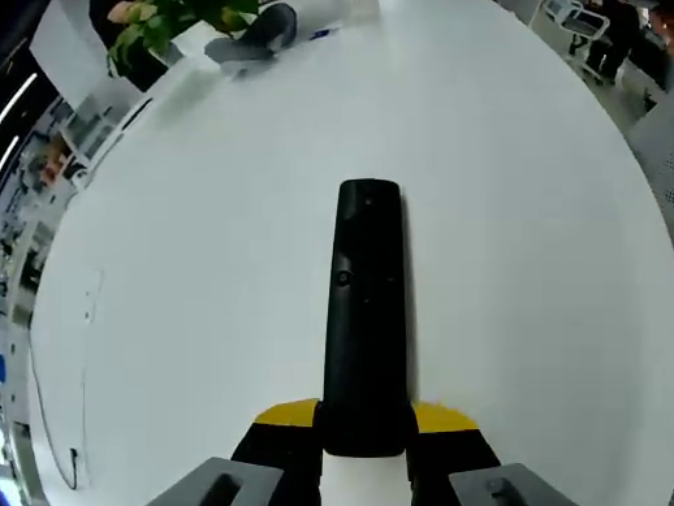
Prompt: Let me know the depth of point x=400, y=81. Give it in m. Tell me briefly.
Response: 0.237 m or so.

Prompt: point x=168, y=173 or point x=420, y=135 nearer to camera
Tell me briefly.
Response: Should be point x=420, y=135.

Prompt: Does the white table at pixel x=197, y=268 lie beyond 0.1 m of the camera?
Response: yes

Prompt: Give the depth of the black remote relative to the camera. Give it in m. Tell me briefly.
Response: The camera is 0.124 m from the black remote.

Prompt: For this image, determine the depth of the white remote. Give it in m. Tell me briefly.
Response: I'd need a view that shows the white remote, and this one doesn't.

